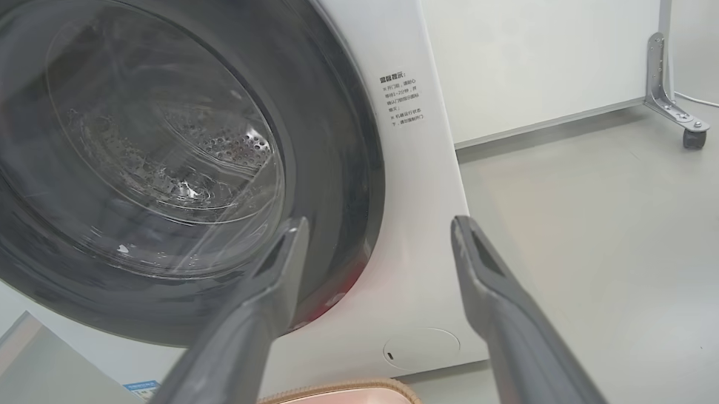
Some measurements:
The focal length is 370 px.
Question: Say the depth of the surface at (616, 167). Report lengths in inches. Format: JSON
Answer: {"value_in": 35.0}

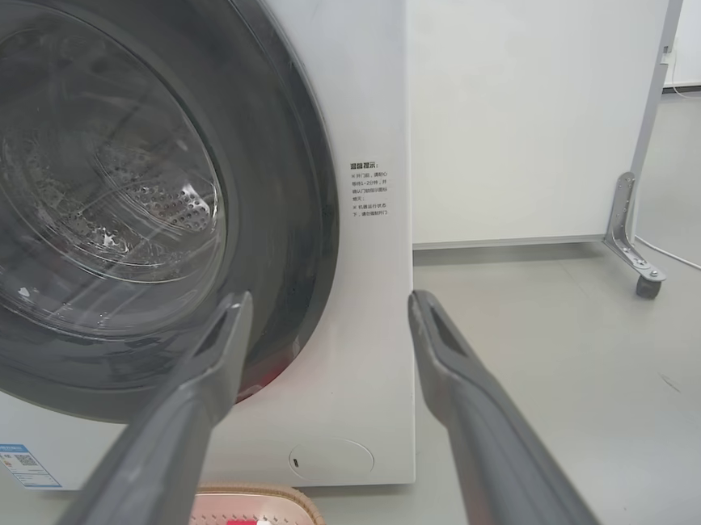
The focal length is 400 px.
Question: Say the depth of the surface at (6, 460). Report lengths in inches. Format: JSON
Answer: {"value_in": 21.6}

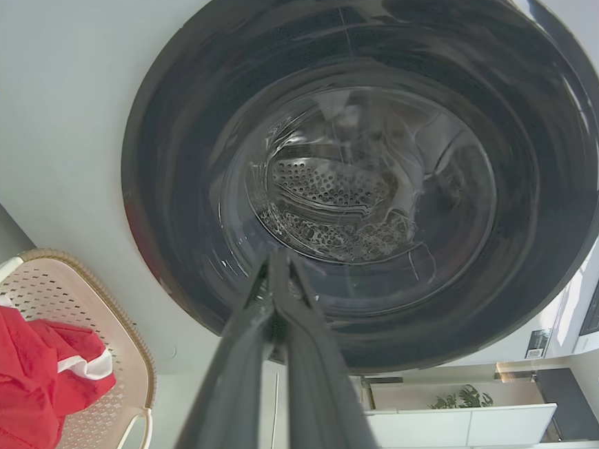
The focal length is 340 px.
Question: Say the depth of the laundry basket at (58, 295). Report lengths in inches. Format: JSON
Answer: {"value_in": 16.9}

